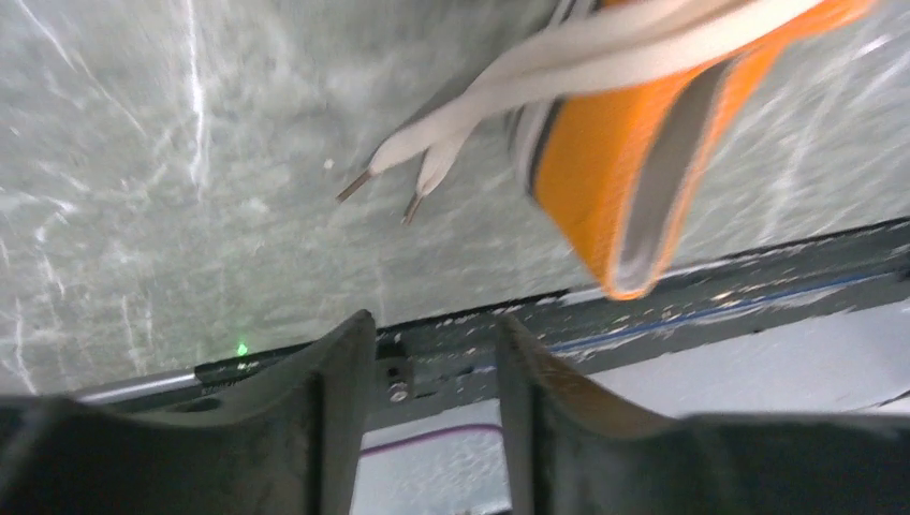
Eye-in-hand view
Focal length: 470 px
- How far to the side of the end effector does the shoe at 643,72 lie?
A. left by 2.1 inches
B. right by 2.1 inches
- B
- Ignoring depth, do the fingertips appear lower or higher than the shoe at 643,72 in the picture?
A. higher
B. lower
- B
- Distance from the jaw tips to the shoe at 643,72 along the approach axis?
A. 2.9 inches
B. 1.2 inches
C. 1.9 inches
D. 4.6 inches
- B
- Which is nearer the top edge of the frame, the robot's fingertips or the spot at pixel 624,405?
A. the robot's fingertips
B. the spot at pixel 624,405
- A
